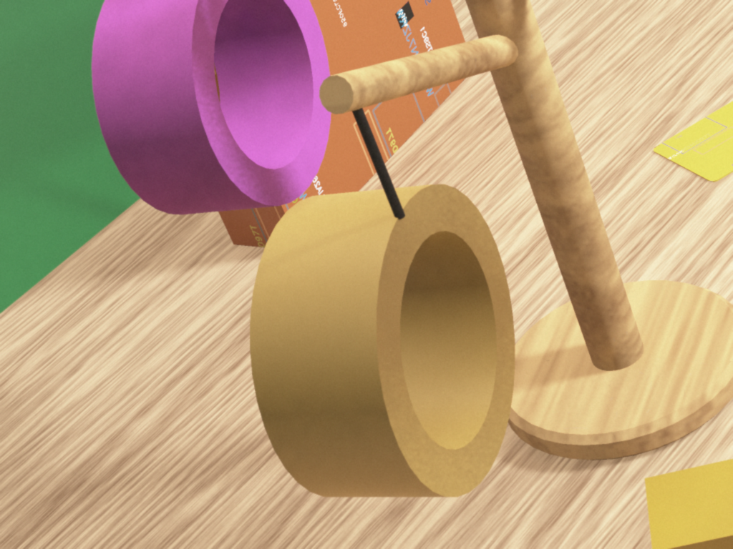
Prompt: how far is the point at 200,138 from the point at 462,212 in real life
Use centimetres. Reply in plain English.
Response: Around 11.7 centimeters.

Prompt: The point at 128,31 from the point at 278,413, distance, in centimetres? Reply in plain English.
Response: Around 18.8 centimeters.

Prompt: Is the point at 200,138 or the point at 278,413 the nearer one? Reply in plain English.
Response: The point at 278,413, it seems.

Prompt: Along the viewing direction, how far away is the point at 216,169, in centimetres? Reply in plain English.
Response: 68.4 centimeters from the camera.

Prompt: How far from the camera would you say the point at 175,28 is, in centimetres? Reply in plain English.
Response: Somewhere near 67.4 centimeters.

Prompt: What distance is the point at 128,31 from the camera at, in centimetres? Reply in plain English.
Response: 68.6 centimeters or so.

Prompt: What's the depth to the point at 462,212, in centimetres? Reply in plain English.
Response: It's about 62.0 centimeters away.

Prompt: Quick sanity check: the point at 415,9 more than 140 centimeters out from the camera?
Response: nope

